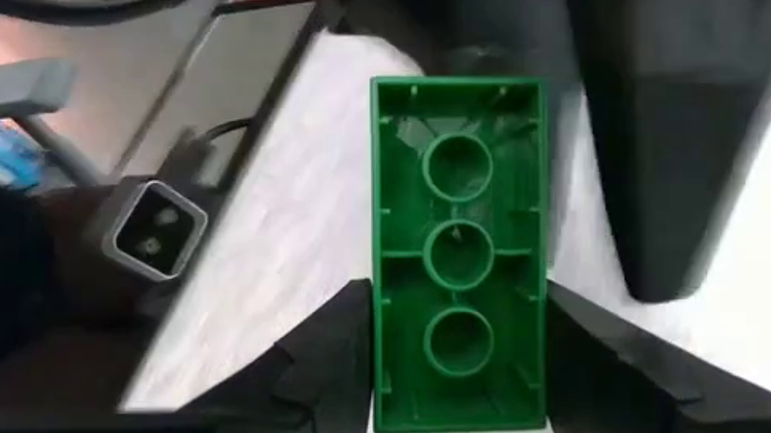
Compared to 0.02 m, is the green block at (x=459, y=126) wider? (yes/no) yes
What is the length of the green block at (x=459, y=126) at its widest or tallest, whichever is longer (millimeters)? It measures roughly 65 mm.
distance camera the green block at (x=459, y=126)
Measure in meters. Roughly 0.103 m.
